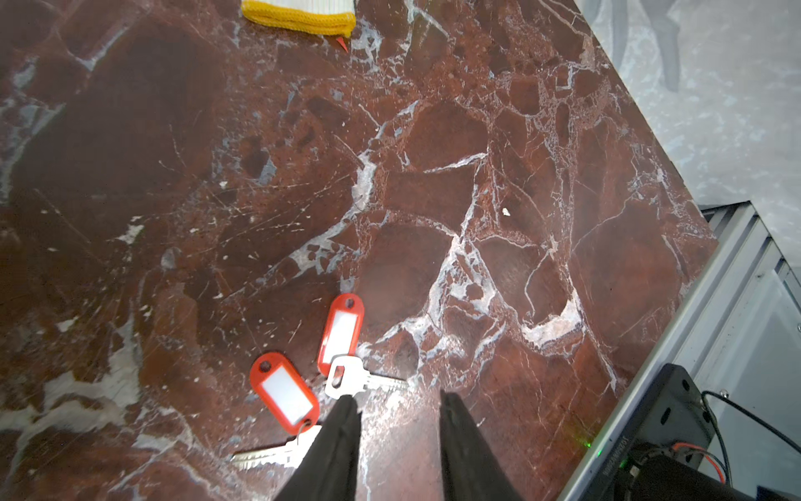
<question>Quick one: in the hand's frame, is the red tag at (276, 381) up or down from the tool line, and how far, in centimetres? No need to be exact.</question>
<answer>Down: 5 cm</answer>
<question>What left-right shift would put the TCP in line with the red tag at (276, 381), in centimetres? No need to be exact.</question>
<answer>Left: 7 cm</answer>
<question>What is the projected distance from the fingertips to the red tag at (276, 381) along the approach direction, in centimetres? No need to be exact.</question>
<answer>About 5 cm</answer>
